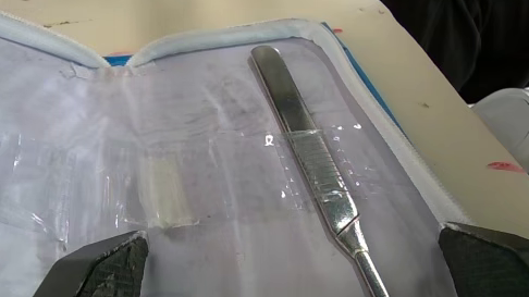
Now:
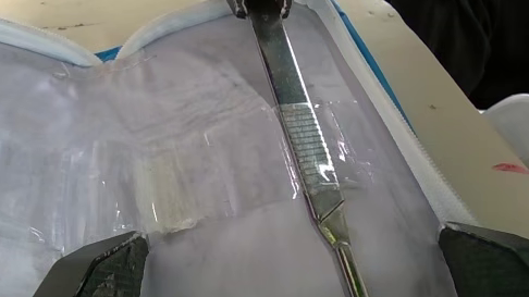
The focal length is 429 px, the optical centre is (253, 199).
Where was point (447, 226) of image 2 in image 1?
on the gripper
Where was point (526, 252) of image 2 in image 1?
on the gripper
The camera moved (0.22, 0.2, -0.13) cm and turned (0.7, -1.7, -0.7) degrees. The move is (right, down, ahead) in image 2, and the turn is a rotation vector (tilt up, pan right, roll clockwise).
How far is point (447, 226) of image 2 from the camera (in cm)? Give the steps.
Match in image 1: it moves with the camera, so can't triangulate
Estimated depth ≈ 9.8 cm
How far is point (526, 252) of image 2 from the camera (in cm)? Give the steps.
Match in image 1: it moves with the camera, so can't triangulate
Estimated depth ≈ 7.2 cm
